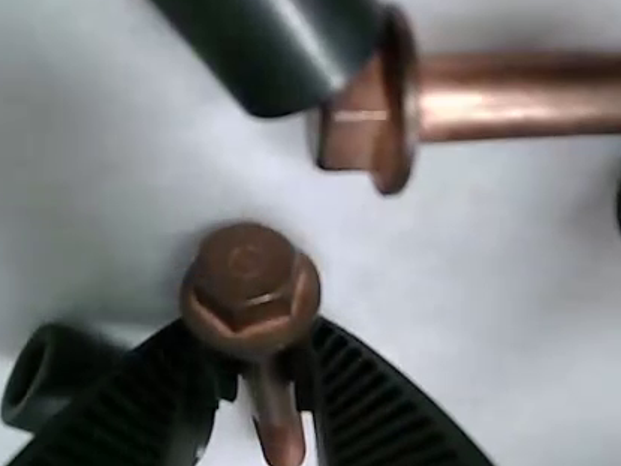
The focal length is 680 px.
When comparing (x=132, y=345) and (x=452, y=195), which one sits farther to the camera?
(x=132, y=345)

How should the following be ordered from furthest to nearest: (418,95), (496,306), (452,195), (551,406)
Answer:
1. (551,406)
2. (496,306)
3. (452,195)
4. (418,95)

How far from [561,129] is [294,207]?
1.42 inches

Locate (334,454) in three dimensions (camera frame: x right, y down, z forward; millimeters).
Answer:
(3, 30, 93)

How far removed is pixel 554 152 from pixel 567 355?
2.11 inches

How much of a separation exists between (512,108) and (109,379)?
0.226 feet

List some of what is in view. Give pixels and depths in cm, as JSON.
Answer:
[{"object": "copper bolt", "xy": [249, 291], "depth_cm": 9.8}]

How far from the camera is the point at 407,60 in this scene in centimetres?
7.3

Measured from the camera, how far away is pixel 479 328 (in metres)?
0.121

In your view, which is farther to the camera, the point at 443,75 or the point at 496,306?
the point at 496,306

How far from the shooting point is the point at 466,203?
9.7cm

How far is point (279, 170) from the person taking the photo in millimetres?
90

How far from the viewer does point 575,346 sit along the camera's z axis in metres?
0.127

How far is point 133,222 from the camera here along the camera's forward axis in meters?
0.096

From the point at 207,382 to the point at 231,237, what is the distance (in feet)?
0.089

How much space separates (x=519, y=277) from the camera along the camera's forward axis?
0.362ft

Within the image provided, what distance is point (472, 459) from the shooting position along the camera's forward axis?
93 mm

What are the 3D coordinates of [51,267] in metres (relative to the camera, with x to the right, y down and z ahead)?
(-0.040, 0.005, 0.103)
